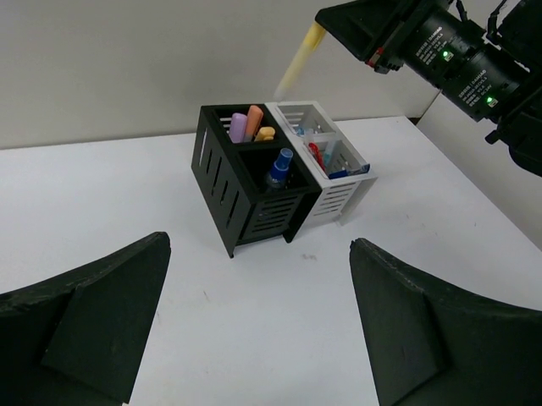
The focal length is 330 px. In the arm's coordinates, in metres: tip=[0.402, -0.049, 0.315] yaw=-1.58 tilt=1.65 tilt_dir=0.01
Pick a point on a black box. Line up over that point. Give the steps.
Black box: at (249, 215)
Where the gripper would land: (190, 404)
Gap right in the image ≈ 0.030 m
Gap up in the image ≈ 0.190 m
Image right, in the arm's axes = (cos(yaw), sin(yaw)) = (cos(-1.58), sin(-1.58)) = (-0.009, -1.000)
Image up, in the arm's axes = (-sin(yaw), cos(yaw)) = (1.000, -0.009)
Move = gap right * image right + gap up * image up = 0.030 * (-0.009, -1.000) + 0.190 * (1.000, -0.009) = (0.190, -0.032) m
Target = tip + move = (0.402, -0.049) + (0.190, -0.032) = (0.592, -0.081) m
Distance to move = sqrt(0.190^2 + (-0.032)^2) = 0.193 m
Lined up to begin with (within 0.02 m)? 0.193 >= 0.02, so no
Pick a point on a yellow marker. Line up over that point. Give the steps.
Yellow marker: at (317, 31)
Where the gripper would land: (190, 404)
Gap right in the image ≈ 0.060 m
Gap up in the image ≈ 0.322 m
Image right, in the arm's axes = (cos(yaw), sin(yaw)) = (cos(-1.58), sin(-1.58)) = (-0.009, -1.000)
Image up, in the arm's axes = (-sin(yaw), cos(yaw)) = (1.000, -0.009)
Move = gap right * image right + gap up * image up = 0.060 * (-0.009, -1.000) + 0.322 * (1.000, -0.009) = (0.321, -0.063) m
Target = tip + move = (0.402, -0.049) + (0.321, -0.063) = (0.723, -0.112) m
Distance to move = sqrt(0.321^2 + (-0.063)^2) = 0.327 m
Lined up to begin with (within 0.02 m)? 0.327 >= 0.02, so no
